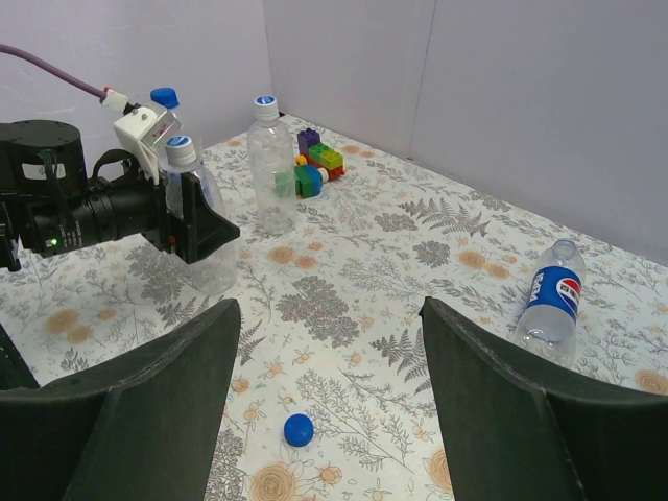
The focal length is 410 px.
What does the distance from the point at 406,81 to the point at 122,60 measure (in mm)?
517

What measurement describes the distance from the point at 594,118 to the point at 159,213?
605 mm

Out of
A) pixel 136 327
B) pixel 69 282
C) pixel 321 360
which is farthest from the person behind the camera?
pixel 69 282

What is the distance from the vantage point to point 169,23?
764 mm

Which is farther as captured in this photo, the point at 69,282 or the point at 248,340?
the point at 69,282

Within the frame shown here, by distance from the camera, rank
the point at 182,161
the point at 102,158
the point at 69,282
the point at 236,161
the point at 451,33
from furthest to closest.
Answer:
the point at 236,161 > the point at 451,33 > the point at 69,282 > the point at 182,161 > the point at 102,158

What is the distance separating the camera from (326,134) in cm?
93.3

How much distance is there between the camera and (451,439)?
0.374 ft

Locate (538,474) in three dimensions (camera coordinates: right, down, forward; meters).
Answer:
(0.034, 0.036, 0.067)

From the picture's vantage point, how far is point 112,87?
0.732 meters

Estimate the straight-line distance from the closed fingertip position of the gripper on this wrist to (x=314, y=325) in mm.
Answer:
383

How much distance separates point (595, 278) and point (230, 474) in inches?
21.44

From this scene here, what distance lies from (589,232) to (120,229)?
27.12 inches

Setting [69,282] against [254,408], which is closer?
[254,408]

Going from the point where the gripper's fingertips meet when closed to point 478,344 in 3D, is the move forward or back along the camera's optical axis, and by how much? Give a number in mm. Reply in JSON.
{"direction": "back", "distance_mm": 50}

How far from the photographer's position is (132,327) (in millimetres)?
522

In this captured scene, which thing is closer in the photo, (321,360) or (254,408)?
(254,408)

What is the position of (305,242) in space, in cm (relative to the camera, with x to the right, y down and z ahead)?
(-4.6, -2.0, 64.6)

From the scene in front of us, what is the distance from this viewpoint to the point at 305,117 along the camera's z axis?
0.990m

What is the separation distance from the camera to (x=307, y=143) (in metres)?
0.776

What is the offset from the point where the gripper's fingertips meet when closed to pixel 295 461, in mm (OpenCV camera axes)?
(-36, 183, 249)

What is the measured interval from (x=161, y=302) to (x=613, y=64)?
2.259 ft

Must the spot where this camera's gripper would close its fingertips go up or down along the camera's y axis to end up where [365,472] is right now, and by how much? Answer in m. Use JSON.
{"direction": "down", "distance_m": 0.189}

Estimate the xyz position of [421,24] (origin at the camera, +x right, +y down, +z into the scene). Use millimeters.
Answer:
(147, -392, 691)

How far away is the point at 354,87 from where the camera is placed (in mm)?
849

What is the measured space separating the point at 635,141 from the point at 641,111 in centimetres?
4.2

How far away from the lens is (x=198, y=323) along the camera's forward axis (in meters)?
0.115
